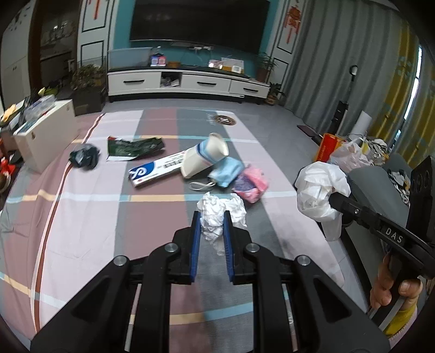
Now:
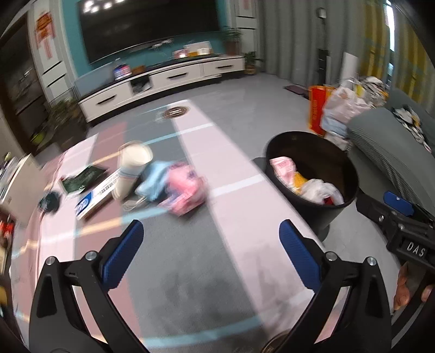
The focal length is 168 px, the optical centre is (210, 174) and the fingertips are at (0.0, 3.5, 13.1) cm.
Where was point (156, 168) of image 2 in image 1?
[230, 162]
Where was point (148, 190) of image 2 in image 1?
[221, 177]
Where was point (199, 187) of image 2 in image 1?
[267, 186]
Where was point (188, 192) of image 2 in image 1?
[260, 188]
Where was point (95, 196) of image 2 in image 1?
[158, 168]
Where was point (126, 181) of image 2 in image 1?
[202, 164]
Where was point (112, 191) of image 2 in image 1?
[180, 168]
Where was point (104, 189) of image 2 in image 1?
[168, 165]
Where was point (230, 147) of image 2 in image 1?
[273, 164]
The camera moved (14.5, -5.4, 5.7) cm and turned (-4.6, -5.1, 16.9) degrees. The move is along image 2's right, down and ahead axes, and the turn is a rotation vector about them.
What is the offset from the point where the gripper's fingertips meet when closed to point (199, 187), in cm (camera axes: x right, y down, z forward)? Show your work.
In image 1: (267, 186)
Lens distortion: small
With the camera's turn undone = (267, 186) rotated by (4.6, 5.1, -16.9) degrees = (283, 153)
Parallax in x = 283 − 199 = 84 px
Pixels from centre = 283 − 210 = 73 px
Depth = (focal length × move right − pixels from centre × move ahead) / parallax = (168 × 14.5 − 73 × 5.7) / 84 = (2436 − 416.1) / 84 = 2019.9 / 84 = 24.0 cm
Right of the camera = (x − centre x) × depth / focal length = (199 − 210) × 24.0 / 168 = -1.6 cm
Down from the camera = (y − centre y) × depth / focal length = (187 − 174) × 24.0 / 168 = 1.9 cm
From the fingertips = (right, down, depth) − fingertips = (-1.6, 1.9, 24.0) − (0.0, 3.5, 13.1) = (-1.6, -1.6, 10.9) cm
Is that point where the fingertips would close? no
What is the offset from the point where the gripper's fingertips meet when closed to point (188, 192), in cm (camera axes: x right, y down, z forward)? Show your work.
In image 1: (260, 188)
Lens distortion: small
With the camera's turn undone = (260, 188) rotated by (4.6, 5.1, -16.9) degrees = (277, 157)
Parallax in x = 277 − 188 = 89 px
Pixels from centre = 277 − 210 = 67 px
Depth = (focal length × move right − pixels from centre × move ahead) / parallax = (168 × 14.5 − 67 × 5.7) / 89 = (2436 − 381.9) / 89 = 2054.1 / 89 = 23.1 cm
Right of the camera ≈ -3.2 cm
Down from the camera ≈ 2.4 cm
From the fingertips = (right, down, depth) − fingertips = (-3.2, 2.4, 23.1) − (0.0, 3.5, 13.1) = (-3.2, -1.1, 10.0) cm
Is that point where the fingertips would close? no
